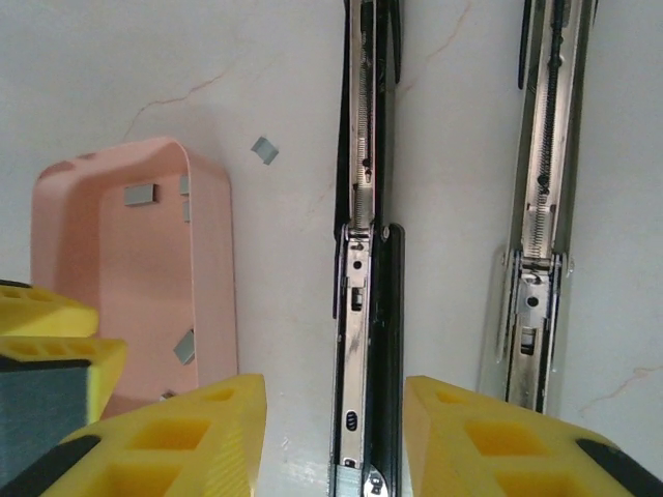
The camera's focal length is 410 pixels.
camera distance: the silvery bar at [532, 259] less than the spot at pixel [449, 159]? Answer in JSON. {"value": true}
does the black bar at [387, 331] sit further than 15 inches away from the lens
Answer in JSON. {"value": false}
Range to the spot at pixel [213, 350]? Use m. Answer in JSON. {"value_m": 0.214}
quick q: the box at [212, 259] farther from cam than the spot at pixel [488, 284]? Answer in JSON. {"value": true}
